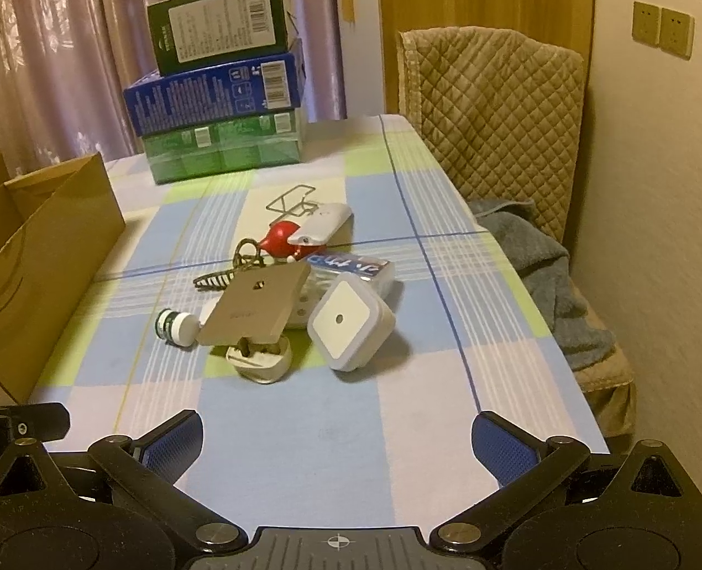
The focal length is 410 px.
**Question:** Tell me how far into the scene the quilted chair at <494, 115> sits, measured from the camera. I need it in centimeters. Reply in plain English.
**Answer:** From the viewpoint of this photo, the quilted chair at <494, 115> is 77.8 centimeters away.

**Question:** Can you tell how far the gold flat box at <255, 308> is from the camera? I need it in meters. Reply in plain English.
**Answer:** The distance between the lens and the gold flat box at <255, 308> is 0.349 meters.

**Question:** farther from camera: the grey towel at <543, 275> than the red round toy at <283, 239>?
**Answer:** yes

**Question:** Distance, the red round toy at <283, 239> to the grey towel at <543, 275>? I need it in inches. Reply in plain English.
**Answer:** The vector from the red round toy at <283, 239> to the grey towel at <543, 275> has a length of 22.3 inches.

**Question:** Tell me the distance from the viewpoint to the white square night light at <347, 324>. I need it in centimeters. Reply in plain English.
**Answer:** In this image, the depth of the white square night light at <347, 324> is roughly 32.2 centimeters.

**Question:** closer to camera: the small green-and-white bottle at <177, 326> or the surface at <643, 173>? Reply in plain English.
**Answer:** The small green-and-white bottle at <177, 326> and the surface at <643, 173> differ in depth, and the closer of them is the small green-and-white bottle at <177, 326>.

